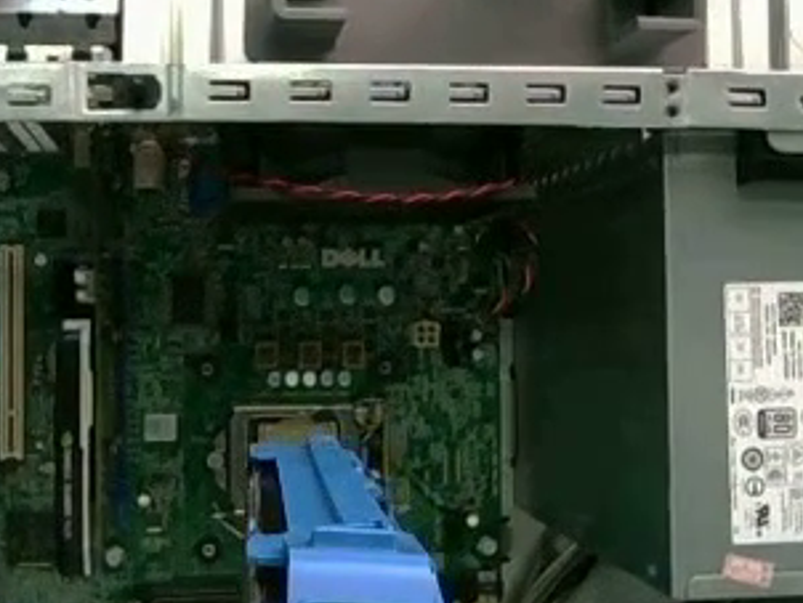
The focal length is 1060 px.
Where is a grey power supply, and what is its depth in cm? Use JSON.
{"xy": [761, 397], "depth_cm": 31.1}
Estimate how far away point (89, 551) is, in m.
0.36
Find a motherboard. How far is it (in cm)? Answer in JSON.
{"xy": [203, 386], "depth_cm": 43.5}
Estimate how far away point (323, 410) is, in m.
0.43
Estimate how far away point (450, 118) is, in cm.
28.9
